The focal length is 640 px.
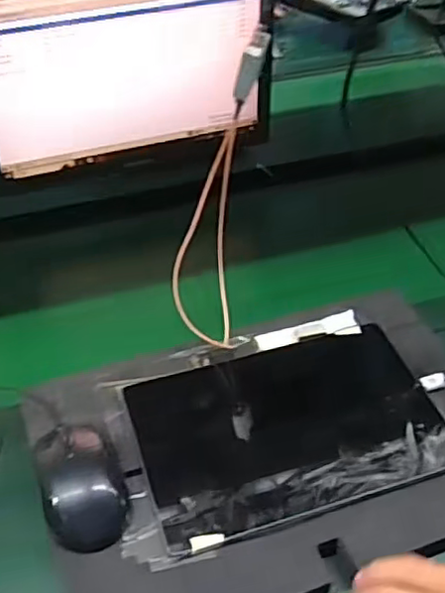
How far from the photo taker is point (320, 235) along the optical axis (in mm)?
1593

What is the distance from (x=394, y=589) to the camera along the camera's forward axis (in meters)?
0.337

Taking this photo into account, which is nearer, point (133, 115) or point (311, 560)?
point (311, 560)

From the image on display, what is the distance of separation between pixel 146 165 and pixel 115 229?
9.5 centimetres

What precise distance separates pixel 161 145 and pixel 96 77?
117mm

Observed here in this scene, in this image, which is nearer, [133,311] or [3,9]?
[3,9]

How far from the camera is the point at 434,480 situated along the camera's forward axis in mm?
501

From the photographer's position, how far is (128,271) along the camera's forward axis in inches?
35.21

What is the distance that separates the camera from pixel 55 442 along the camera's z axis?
50.1 cm

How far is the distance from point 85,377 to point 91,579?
7.64 inches

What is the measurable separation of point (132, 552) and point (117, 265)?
496 millimetres

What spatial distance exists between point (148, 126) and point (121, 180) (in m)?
0.077

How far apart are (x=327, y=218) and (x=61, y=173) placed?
88.4 centimetres

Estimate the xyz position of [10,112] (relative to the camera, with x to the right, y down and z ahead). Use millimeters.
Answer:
(-242, -208, 749)

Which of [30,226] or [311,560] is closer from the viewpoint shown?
[311,560]

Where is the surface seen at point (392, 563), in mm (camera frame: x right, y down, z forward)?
(97, 152, 353)

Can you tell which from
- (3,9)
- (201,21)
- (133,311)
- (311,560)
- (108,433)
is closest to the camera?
(311,560)

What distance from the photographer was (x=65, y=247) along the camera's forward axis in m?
0.871

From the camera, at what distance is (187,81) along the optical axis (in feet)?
2.657

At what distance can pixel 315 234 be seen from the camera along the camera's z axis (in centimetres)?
159.1

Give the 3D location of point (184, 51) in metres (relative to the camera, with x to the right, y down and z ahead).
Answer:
(-0.045, -0.290, 0.787)

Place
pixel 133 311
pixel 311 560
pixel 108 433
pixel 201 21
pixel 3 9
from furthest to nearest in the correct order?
pixel 133 311, pixel 201 21, pixel 3 9, pixel 108 433, pixel 311 560

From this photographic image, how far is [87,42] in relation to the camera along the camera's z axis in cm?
74.8
